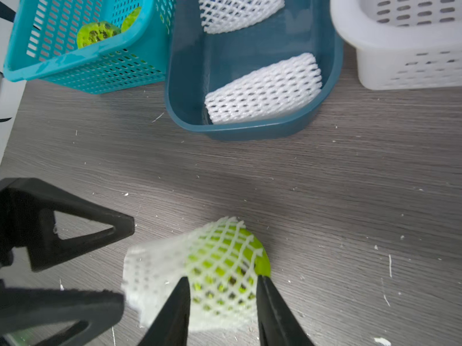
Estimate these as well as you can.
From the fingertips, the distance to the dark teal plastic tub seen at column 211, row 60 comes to 251 millimeters.
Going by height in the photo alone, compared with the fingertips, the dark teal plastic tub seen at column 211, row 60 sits higher.
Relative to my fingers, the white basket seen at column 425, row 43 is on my right.
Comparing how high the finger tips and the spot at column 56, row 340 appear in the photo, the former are higher.
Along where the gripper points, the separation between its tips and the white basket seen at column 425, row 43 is 46 millimeters.
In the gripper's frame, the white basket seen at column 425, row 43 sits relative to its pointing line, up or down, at 99 millimeters up.
